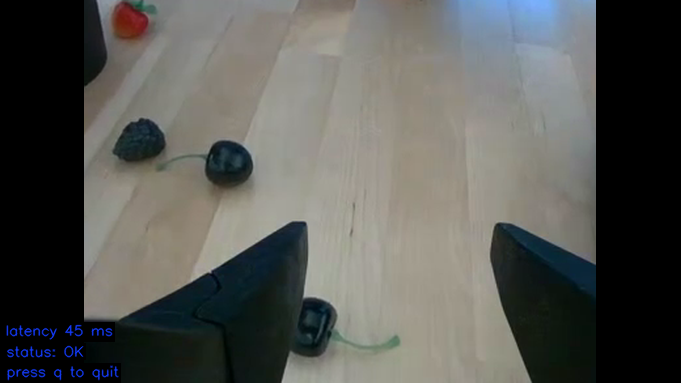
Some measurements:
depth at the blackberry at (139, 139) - 0.233 m
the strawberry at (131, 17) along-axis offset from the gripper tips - 0.224 m
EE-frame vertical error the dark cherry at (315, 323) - down by 0.068 m
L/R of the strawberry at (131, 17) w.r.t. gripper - left
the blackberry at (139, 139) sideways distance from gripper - left by 0.135 m
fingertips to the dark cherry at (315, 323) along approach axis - 0.050 m
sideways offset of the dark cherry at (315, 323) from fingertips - left by 0.031 m
